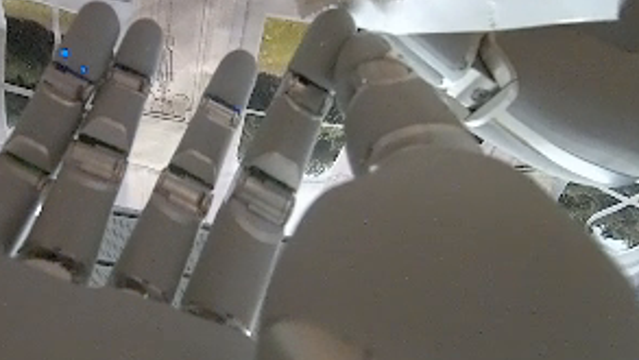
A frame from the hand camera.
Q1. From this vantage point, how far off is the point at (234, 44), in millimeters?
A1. Maybe 612 mm.

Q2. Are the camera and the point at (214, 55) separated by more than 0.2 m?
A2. Yes

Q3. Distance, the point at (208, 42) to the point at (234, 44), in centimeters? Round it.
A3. The distance is about 3 cm.

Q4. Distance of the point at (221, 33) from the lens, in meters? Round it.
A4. Looks like 0.60 m.

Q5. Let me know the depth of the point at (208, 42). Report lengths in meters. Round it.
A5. 0.61 m, roughly.

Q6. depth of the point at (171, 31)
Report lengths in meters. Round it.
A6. Its depth is about 0.59 m.

